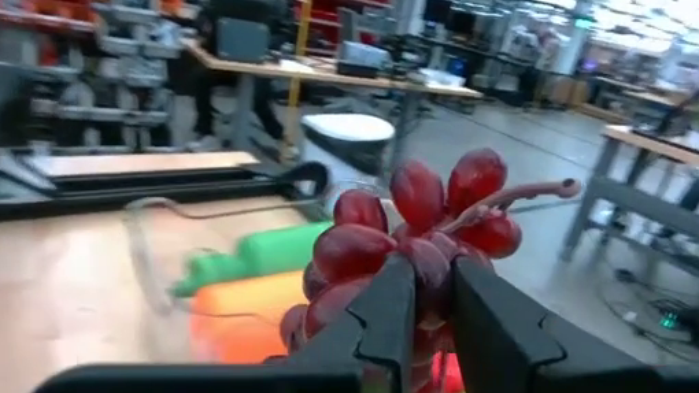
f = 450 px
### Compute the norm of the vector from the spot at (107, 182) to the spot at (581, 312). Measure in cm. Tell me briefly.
The distance is about 209.6 cm.

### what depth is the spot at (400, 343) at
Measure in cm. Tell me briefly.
Its depth is about 6.5 cm.

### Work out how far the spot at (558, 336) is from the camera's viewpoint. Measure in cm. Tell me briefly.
6.3 cm, roughly.

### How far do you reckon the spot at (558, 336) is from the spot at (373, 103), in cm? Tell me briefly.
They're about 360.4 cm apart.

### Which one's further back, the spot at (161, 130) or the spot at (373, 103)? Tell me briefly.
The spot at (373, 103) is the more distant one.

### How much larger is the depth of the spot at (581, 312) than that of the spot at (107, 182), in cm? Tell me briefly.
Roughly 143.7 cm farther from the camera.

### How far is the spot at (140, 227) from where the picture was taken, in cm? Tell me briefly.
It's roughly 53.8 cm from the lens.

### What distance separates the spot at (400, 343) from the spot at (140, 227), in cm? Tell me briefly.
It's about 53.5 cm.

